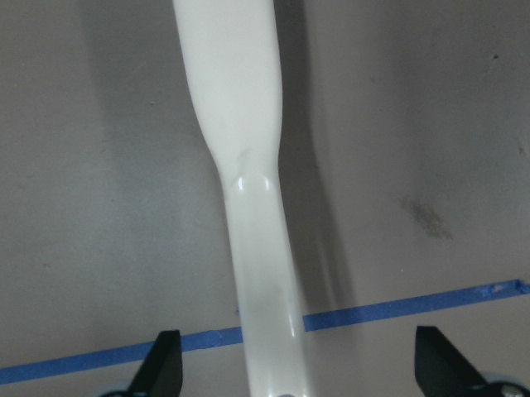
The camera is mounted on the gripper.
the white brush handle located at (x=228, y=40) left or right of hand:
left
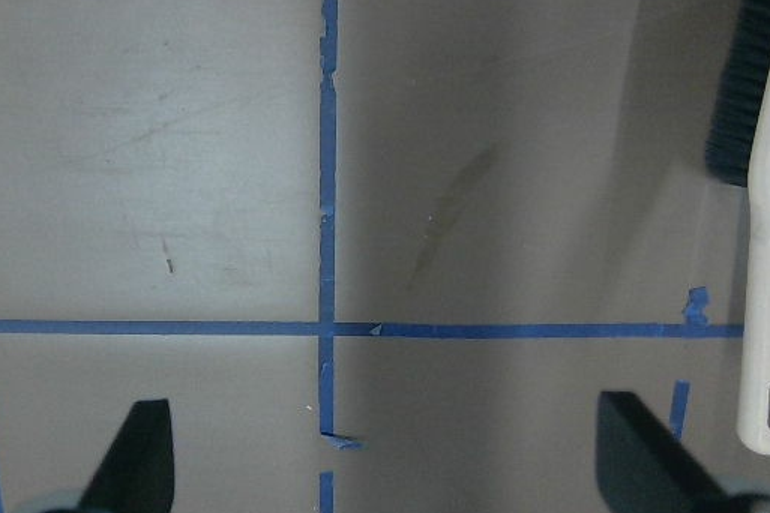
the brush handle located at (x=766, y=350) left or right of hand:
right
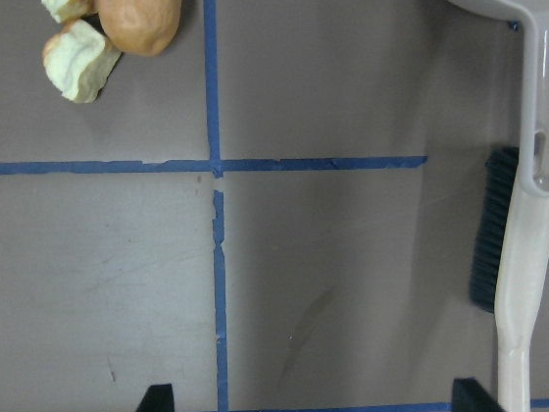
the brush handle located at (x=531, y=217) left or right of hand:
right
